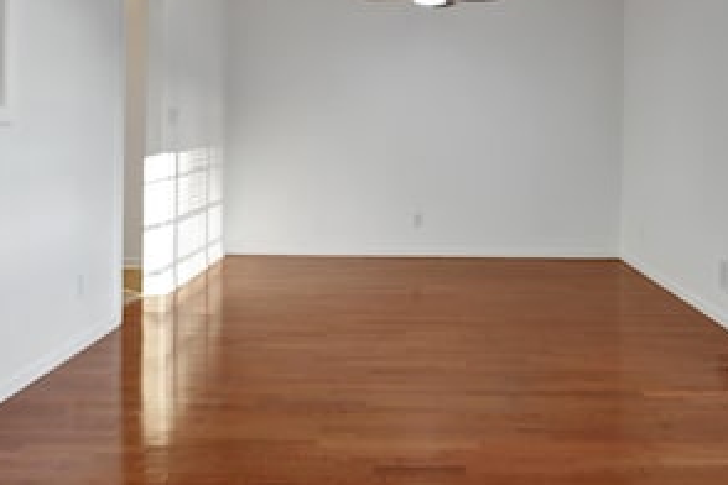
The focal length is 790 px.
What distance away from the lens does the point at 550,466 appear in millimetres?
2851

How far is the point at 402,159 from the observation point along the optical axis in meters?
7.26

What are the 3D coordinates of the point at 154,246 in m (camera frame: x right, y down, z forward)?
(-1.42, 0.00, 5.57)

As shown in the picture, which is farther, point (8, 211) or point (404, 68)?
point (404, 68)

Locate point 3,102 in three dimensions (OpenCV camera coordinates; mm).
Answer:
(-1529, -609, 3443)

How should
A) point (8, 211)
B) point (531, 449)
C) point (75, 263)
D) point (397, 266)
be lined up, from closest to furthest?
point (531, 449)
point (8, 211)
point (75, 263)
point (397, 266)

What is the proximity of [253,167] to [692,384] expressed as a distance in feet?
15.2

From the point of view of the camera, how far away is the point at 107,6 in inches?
176

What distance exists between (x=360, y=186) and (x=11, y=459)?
464 cm

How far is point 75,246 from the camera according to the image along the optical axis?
4253mm

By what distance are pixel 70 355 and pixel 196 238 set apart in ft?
7.44

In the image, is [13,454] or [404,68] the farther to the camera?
[404,68]

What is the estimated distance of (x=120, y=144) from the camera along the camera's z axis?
475 cm

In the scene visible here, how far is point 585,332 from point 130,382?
2540mm

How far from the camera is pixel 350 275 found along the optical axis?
645 centimetres

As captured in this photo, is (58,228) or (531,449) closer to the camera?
(531,449)

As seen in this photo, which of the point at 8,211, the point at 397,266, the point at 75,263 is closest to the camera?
the point at 8,211

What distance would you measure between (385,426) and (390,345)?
3.94 ft

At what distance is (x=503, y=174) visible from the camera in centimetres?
723

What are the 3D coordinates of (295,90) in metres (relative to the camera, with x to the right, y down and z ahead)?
(-0.62, -1.42, 7.21)

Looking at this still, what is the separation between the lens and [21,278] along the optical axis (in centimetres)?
371

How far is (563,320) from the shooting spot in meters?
4.98

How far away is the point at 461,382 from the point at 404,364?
0.38 metres
